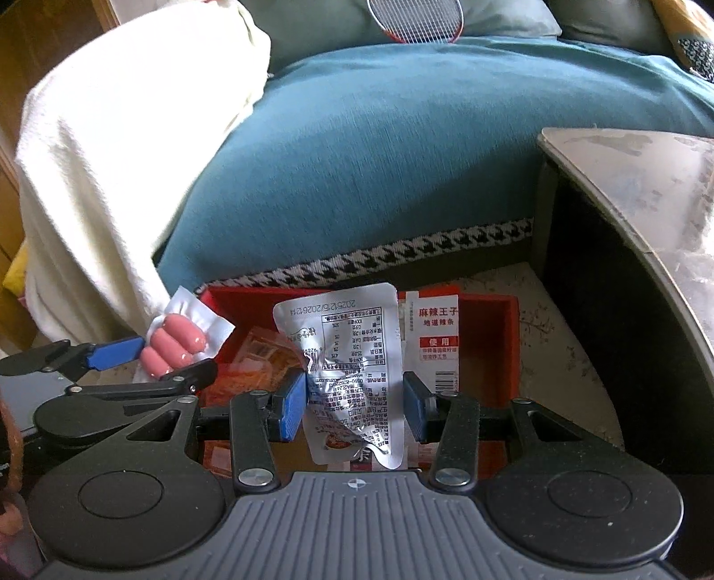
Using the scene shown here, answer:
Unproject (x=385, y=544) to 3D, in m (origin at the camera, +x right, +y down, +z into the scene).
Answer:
(0.005, 0.037, 0.040)

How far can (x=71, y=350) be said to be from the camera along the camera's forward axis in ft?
0.54

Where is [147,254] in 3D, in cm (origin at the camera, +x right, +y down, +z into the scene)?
(-18.5, -4.1, 25.5)

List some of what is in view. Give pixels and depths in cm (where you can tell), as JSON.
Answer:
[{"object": "crumpled silver pouch", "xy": [348, 365], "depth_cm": 13.5}, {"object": "table", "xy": [646, 188]}, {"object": "orange snack bag", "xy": [254, 365], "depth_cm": 28.8}, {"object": "white-and-red packet", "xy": [435, 338], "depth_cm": 22.6}, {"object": "teal sofa", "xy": [401, 156], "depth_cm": 24.3}]

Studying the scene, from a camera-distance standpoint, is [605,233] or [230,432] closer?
[230,432]

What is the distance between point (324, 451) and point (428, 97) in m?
0.30

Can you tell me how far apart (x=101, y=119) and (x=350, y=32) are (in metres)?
0.56

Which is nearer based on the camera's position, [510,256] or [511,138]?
[511,138]

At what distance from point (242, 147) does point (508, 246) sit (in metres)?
0.28

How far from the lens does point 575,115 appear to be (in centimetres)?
22.0

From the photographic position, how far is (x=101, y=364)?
7.37 inches

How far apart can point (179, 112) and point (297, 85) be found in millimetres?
242

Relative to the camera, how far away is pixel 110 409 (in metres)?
0.12

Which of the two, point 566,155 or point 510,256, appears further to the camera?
point 510,256

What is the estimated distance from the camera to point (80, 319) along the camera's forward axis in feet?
1.21

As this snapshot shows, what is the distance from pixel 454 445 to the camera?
0.07 m

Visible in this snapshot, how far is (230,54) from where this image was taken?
0.39 meters

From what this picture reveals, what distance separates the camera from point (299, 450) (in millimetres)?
255
